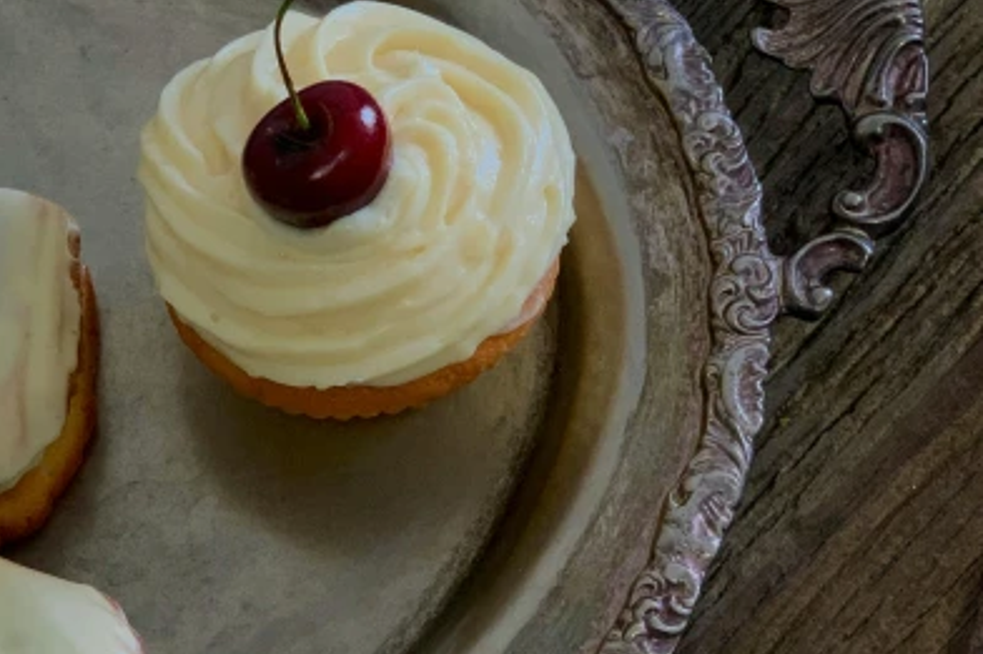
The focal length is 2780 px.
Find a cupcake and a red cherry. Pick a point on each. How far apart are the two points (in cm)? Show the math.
Cupcake: pixel (357, 211), depth ≈ 47.2 cm
Red cherry: pixel (317, 136), depth ≈ 46.3 cm
Difference in the image plane ≈ 1.4 cm
Depth difference = 47.2 - 46.3 = 0.9 cm
Total distance = √(difference in the image plane² + depth difference²) = √(1.4² + 0.9²) = 1.7 cm
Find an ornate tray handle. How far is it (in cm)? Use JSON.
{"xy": [823, 43], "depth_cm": 53.9}
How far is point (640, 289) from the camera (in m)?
0.512
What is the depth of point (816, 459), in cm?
53.2
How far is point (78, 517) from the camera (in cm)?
50.3
